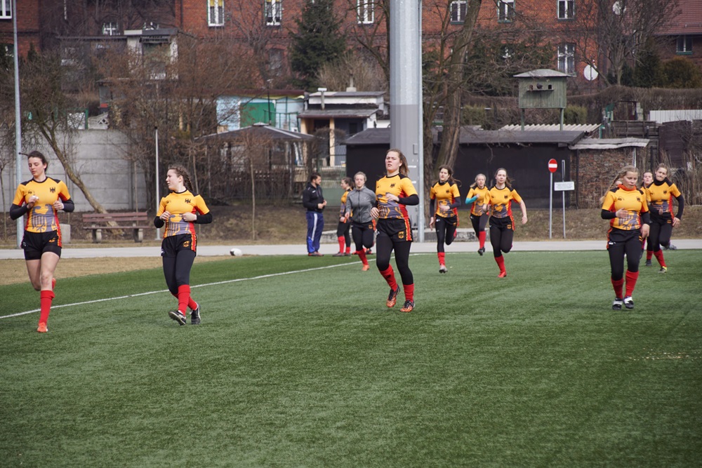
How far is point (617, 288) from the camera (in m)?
37.740
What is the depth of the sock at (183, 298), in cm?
3460.0
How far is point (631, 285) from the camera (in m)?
38.035
